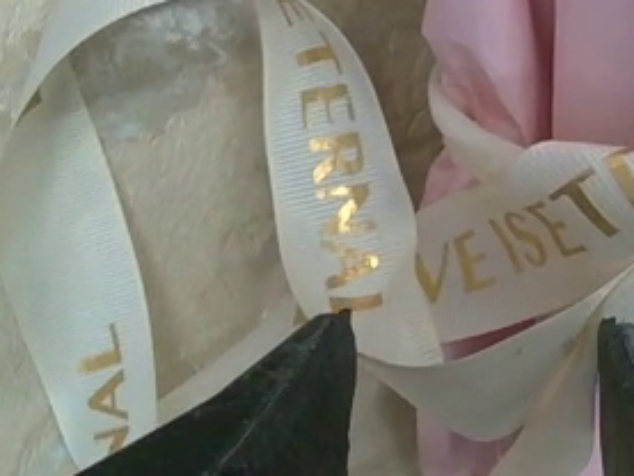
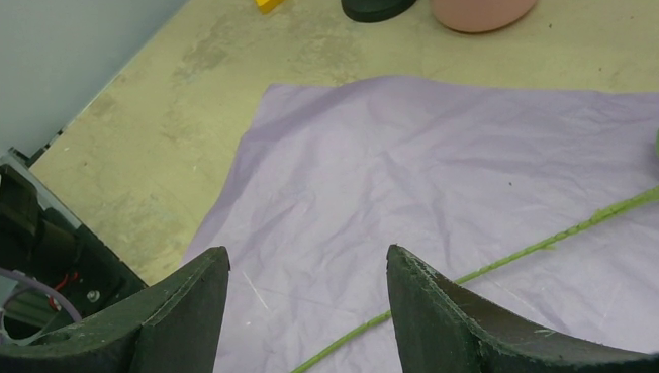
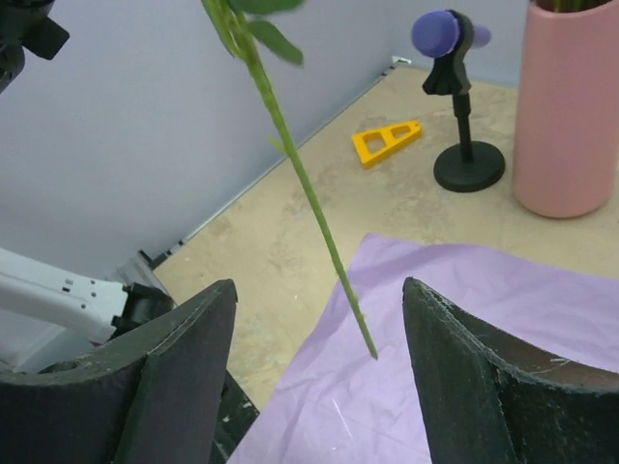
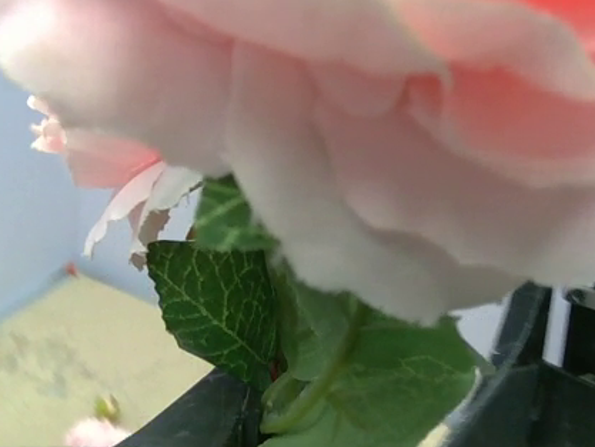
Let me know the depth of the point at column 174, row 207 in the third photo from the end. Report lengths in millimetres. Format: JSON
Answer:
{"value_mm": 529}
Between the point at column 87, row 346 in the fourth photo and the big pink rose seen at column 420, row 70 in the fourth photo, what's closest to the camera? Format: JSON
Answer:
{"value": "big pink rose seen at column 420, row 70 in the fourth photo"}
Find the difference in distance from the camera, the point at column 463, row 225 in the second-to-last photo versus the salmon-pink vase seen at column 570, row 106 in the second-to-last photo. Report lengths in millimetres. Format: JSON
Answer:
{"value_mm": 168}
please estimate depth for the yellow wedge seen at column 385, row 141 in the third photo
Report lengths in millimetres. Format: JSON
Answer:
{"value_mm": 777}
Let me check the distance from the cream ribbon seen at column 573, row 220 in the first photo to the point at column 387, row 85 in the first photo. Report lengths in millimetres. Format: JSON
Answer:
{"value_mm": 79}
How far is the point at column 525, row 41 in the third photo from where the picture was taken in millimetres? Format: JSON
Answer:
{"value_mm": 442}
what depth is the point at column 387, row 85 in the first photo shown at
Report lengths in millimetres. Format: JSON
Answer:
{"value_mm": 209}
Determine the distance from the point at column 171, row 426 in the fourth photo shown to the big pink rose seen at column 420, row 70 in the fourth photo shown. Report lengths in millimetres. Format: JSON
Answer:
{"value_mm": 58}
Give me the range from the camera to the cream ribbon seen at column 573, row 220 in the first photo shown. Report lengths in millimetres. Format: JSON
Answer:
{"value_mm": 139}
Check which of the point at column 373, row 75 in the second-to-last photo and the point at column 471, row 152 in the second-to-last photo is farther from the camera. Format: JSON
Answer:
{"value": "point at column 373, row 75 in the second-to-last photo"}
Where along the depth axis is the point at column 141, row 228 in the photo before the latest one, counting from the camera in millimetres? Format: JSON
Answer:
{"value_mm": 817}
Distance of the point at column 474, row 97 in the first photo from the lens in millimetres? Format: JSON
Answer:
{"value_mm": 152}
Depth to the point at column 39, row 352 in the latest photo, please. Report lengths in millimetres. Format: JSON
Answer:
{"value_mm": 840}
